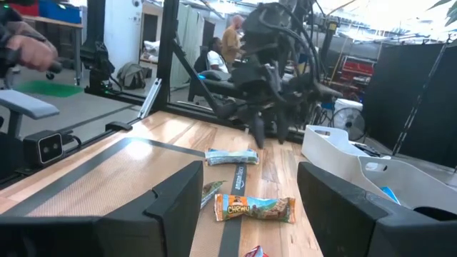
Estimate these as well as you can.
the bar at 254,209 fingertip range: 26.9 centimetres.
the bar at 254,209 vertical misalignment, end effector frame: Down: 18.4 centimetres.
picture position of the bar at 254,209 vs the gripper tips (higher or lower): Lower.
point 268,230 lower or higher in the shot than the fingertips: Lower.
